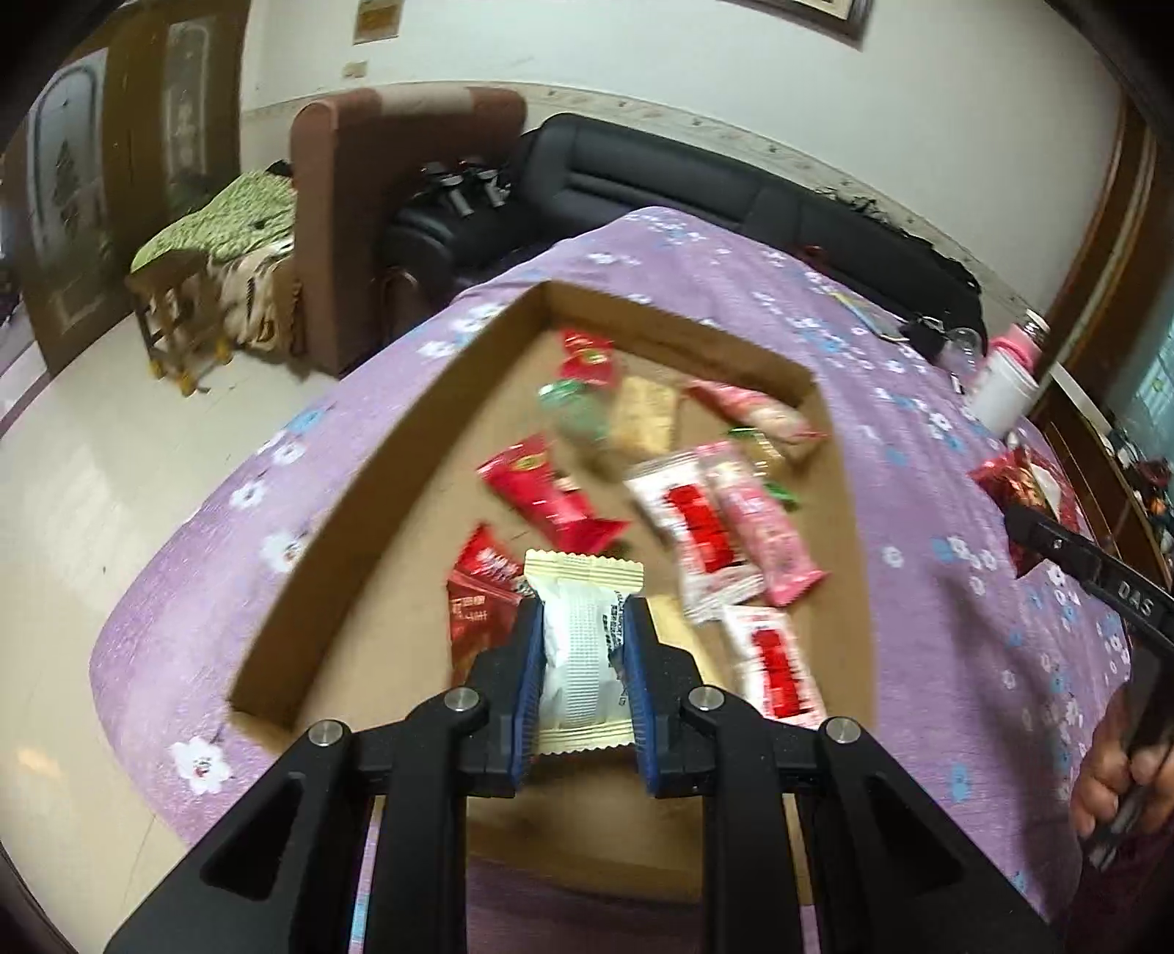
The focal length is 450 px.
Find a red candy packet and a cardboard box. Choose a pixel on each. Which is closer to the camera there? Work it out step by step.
Red candy packet: at (548, 498), depth ≈ 18.3 cm
Cardboard box: at (352, 643), depth ≈ 14.3 cm
Comparison: 14.3 < 18.3
Closer to the camera: cardboard box
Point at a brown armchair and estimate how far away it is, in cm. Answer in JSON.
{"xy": [360, 147], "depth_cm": 79.4}
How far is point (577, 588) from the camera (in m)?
0.119
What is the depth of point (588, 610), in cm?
11.4
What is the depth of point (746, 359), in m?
0.287
